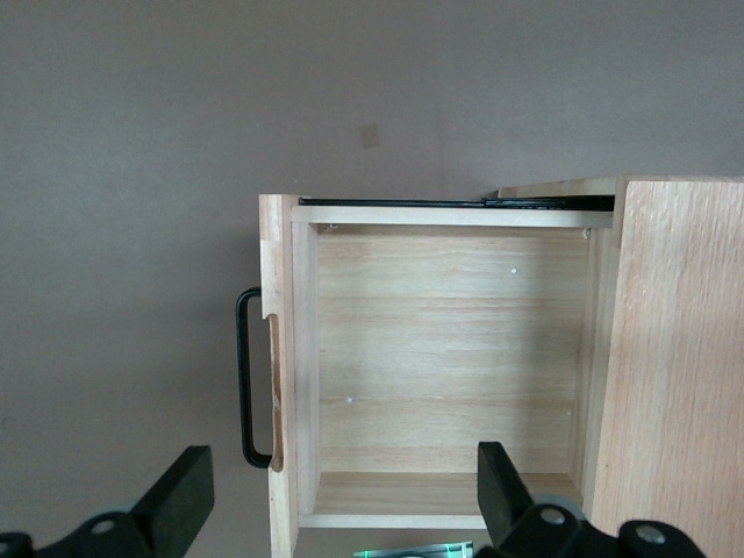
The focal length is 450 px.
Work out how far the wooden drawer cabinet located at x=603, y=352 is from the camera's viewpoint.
13.1in
